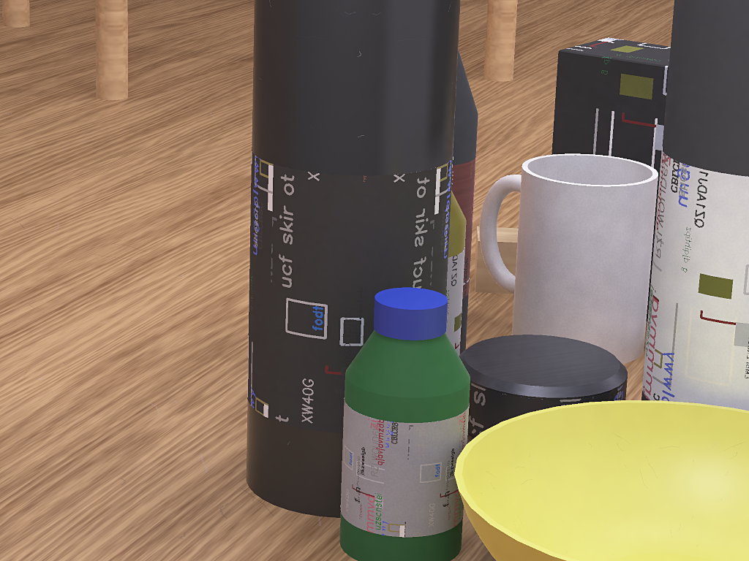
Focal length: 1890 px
Looking through the camera, the bottle at pixel (404, 434) is about 767 mm away.
Comparing the mug at pixel (578, 248) and the spot at pixel (355, 551), the smaller distance from the camera belongs to the spot at pixel (355, 551).
Comparing the spot at pixel (259, 229) with the spot at pixel (578, 44), the nearer to the camera is the spot at pixel (259, 229).
